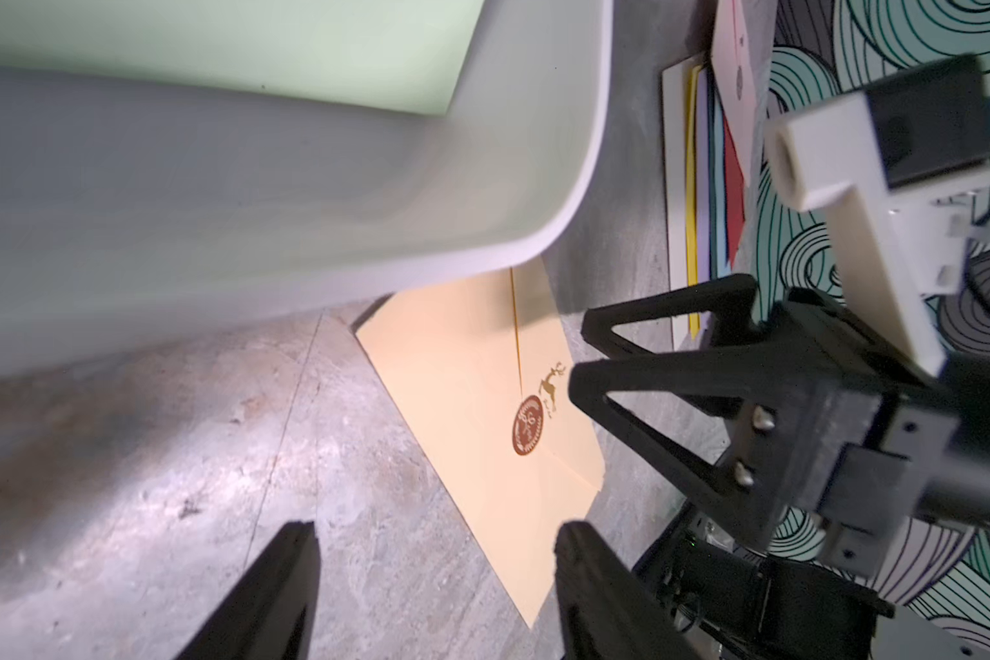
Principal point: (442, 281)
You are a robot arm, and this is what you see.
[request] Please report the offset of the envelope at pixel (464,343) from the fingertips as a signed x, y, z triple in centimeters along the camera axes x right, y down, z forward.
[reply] (1.2, -2.9, 9.8)
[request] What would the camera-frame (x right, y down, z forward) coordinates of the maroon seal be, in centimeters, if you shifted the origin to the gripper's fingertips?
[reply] (5.0, 1.5, 14.1)
